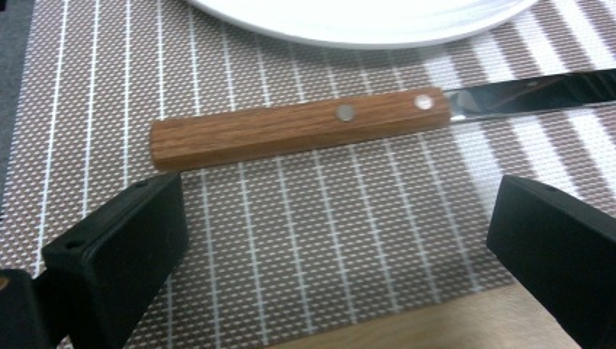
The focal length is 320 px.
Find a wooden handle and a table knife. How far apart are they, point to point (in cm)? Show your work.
Wooden handle: at (291, 127), depth ~ 10.1 cm
Table knife: at (378, 115), depth ~ 10.4 cm
Difference across the image ~ 2.9 cm
Depth difference = 10.4 - 10.1 = 0.3 cm
Straight-line distance = sqrt(difference across the image**2 + depth difference**2) = sqrt(2.9**2 + 0.3**2) = 2.9 cm
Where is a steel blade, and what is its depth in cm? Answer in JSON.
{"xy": [536, 92], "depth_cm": 11.8}
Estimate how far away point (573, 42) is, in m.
0.13
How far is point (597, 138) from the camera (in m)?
0.11
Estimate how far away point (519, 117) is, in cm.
11.6
